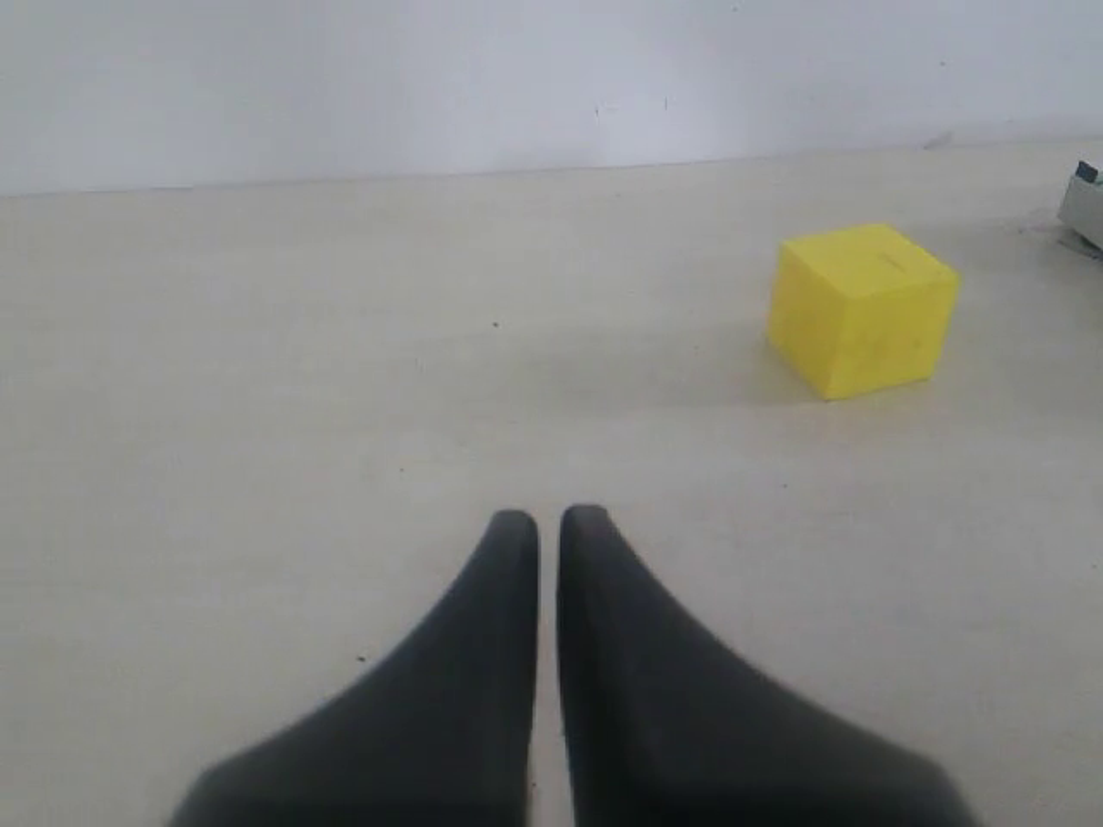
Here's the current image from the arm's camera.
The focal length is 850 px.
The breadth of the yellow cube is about 3.6 inches.
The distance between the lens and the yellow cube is 14.7 inches.
